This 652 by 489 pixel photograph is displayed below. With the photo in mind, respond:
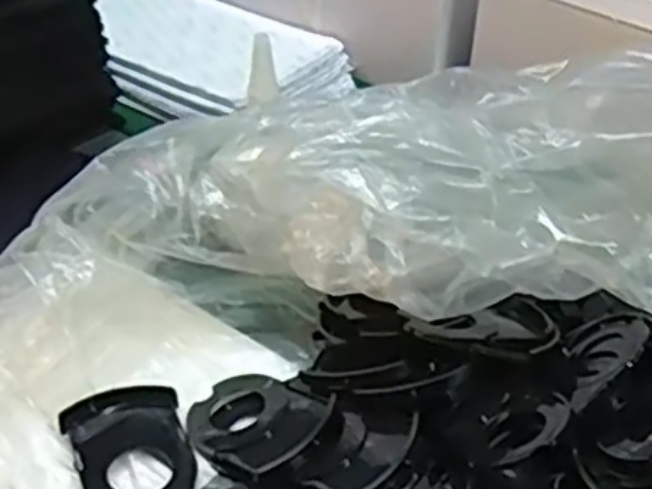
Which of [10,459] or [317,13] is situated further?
[317,13]

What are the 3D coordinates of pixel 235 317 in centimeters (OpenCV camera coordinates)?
(-5.1, 4.2, 51.6)

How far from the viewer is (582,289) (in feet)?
1.639

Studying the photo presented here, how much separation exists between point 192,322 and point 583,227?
0.722 feet

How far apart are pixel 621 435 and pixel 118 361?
10.32 inches

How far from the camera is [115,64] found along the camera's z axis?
0.702 meters

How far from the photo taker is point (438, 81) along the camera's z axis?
1.621 feet

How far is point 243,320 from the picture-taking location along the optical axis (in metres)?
0.517

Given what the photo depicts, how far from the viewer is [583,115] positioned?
0.506 m

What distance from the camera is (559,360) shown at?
43.9 centimetres

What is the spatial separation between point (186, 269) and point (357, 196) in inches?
5.73

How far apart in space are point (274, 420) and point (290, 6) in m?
0.435

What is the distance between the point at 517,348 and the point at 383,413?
77mm

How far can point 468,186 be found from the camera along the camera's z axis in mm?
440

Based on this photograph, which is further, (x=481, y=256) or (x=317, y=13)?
(x=317, y=13)

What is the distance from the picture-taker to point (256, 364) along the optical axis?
0.500 meters

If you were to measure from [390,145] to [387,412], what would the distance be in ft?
0.445

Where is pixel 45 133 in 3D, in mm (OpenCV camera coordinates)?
(-188, -74, 623)

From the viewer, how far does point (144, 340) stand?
1.635ft

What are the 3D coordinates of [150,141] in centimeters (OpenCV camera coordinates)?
(-9.6, -5.6, 50.3)
